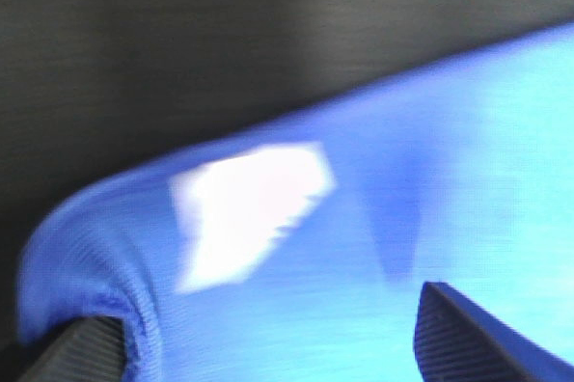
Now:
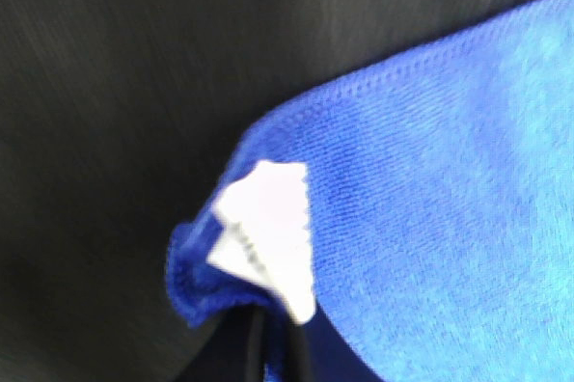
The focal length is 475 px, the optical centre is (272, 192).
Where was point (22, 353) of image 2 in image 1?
out of view
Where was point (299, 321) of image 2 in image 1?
moved
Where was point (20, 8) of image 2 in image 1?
out of view
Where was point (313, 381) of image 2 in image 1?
on the gripper
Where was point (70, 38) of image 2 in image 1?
out of view
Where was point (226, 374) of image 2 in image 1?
on the gripper
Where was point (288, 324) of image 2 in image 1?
on the gripper
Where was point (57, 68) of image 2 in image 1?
out of view
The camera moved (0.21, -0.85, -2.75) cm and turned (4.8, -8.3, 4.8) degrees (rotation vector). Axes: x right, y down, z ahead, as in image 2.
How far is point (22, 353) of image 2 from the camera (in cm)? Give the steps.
Same point in image 1: out of view, so can't triangulate
Depth ≈ 14.0 cm
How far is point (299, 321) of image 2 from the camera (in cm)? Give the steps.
Same point in image 1: it moved, so can't triangulate
Depth ≈ 9.5 cm
